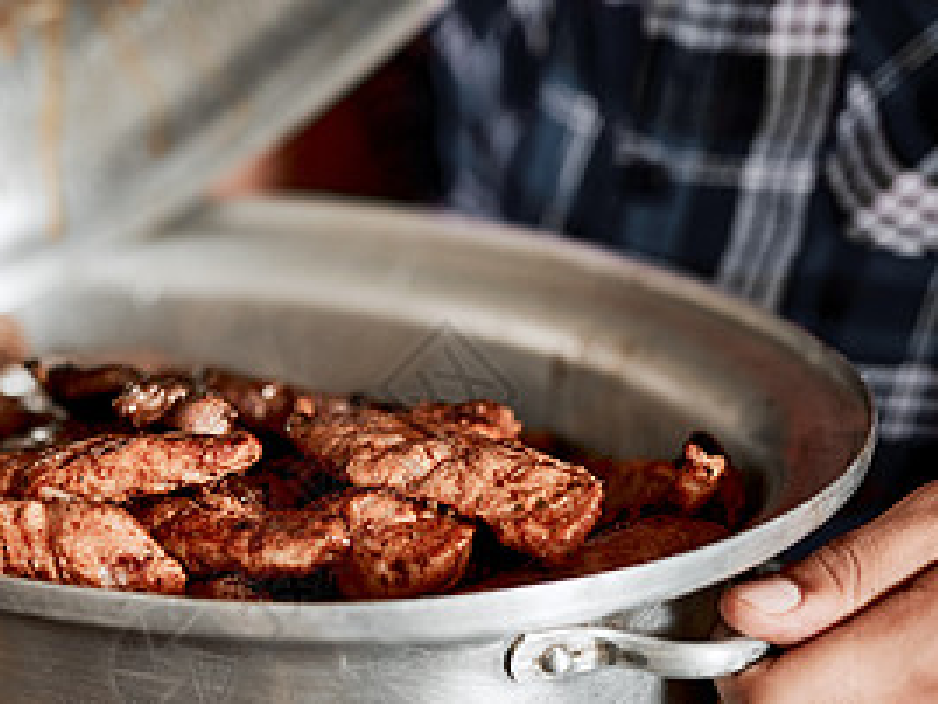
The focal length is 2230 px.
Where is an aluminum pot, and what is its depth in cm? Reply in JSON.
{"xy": [323, 684], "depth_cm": 56.4}
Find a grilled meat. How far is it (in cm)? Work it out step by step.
Location: (460, 474)
Edge pixels: (292, 418), (596, 520)
Apparent size = √((596 - 292)² + (520 - 418)²) = 321 px
True size ≈ 8.8 cm
Depth = focal length · true size / apparent size = 2230 · 8.8 / 321 = 61.1 cm
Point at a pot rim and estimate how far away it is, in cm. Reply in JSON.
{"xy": [225, 618], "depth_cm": 54.0}
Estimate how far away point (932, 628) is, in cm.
56.6
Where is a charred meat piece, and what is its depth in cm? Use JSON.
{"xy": [54, 481], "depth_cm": 61.9}
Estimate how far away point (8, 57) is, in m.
0.83
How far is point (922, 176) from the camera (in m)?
0.81
